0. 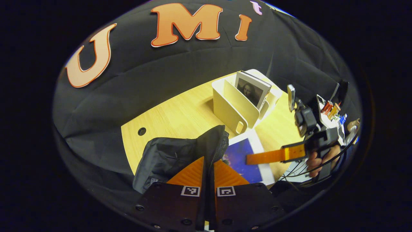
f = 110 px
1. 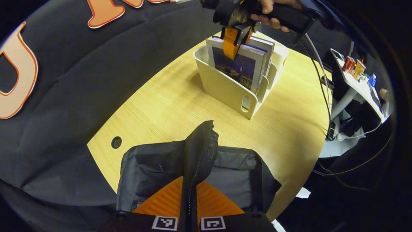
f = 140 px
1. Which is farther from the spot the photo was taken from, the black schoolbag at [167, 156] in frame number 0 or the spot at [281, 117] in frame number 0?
the spot at [281, 117] in frame number 0
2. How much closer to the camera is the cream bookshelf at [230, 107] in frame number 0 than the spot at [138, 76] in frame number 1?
15.3 cm
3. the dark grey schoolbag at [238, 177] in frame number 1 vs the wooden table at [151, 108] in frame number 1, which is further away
the wooden table
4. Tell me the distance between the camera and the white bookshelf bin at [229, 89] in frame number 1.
approx. 40.6 cm
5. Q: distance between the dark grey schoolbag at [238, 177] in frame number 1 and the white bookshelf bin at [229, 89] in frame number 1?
approx. 29.5 cm
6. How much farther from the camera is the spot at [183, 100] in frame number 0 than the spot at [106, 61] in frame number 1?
28.8 cm
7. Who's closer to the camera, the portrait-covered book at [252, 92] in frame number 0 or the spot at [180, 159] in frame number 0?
the spot at [180, 159] in frame number 0
